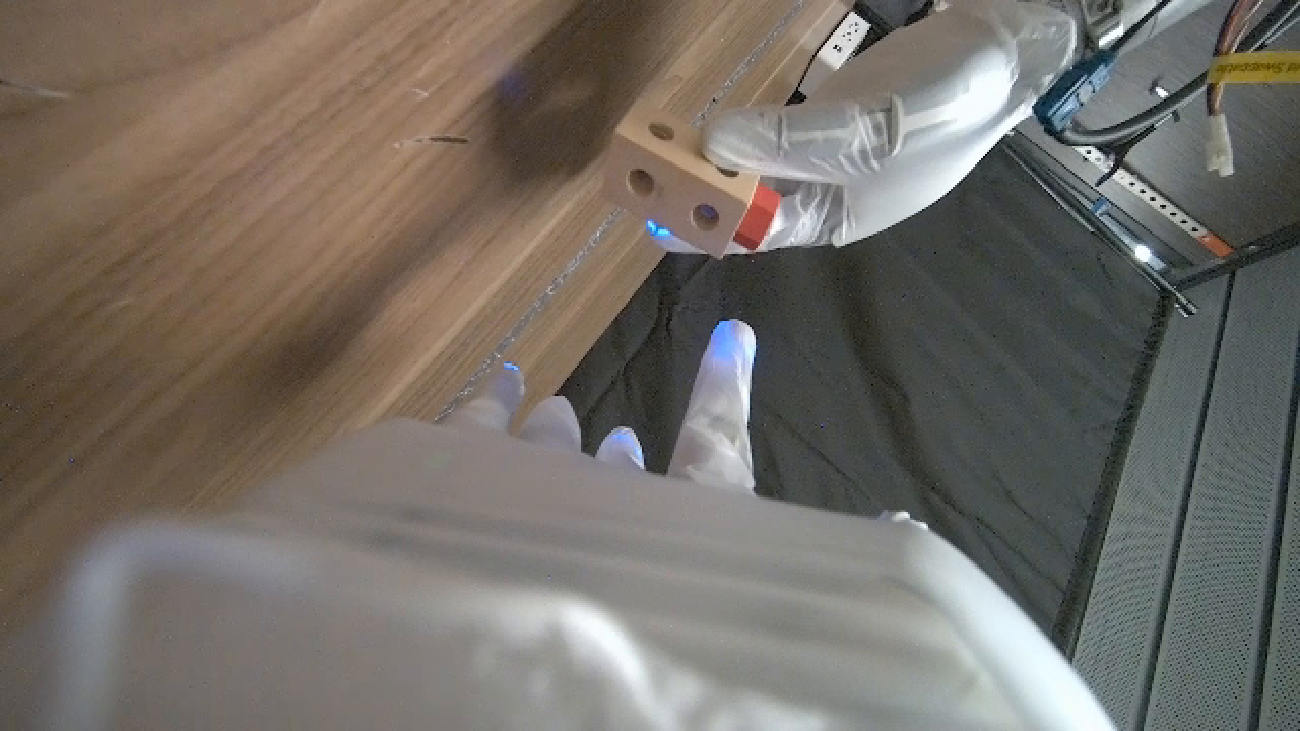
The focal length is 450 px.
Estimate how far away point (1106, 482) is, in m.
0.75
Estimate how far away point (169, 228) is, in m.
0.12
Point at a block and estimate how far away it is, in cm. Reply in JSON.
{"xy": [681, 183], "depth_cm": 18.3}
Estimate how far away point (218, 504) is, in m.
0.20
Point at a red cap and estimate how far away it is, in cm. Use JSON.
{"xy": [752, 210], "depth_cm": 19.1}
